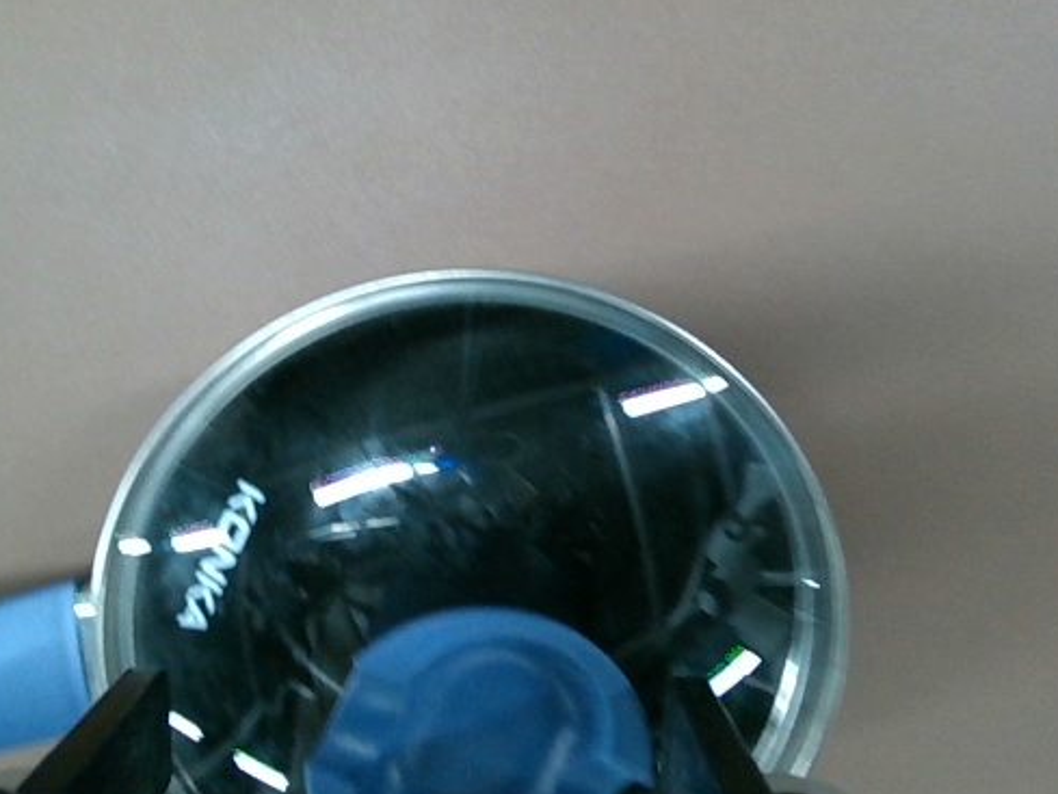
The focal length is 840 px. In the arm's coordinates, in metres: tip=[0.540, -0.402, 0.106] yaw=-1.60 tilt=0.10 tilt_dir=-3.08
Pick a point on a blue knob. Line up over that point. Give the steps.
Blue knob: pixel (477, 756)
Going straight down, the gripper lands at: (419, 689)
Gap right in the picture ≈ 0.011 m
Gap up in the picture ≈ -0.001 m
Picture right, in the arm's axes = (cos(yaw), sin(yaw)) = (cos(-1.60), sin(-1.60)) = (-0.029, -1.000)
Picture up, in the arm's axes = (-sin(yaw), cos(yaw)) = (1.000, -0.029)
Move = gap right × picture right + gap up × picture up = 0.011 × (-0.029, -1.000) + (-0.001) × (1.000, -0.029) = (-0.001, -0.011) m
Target = tip + move = (0.540, -0.402) + (-0.001, -0.011) = (0.539, -0.413) m
Distance to move = √((-0.001)² + (-0.011)²) = 0.011 m
Already lined up (within 0.02 m)? 0.011 < 0.02, so yes
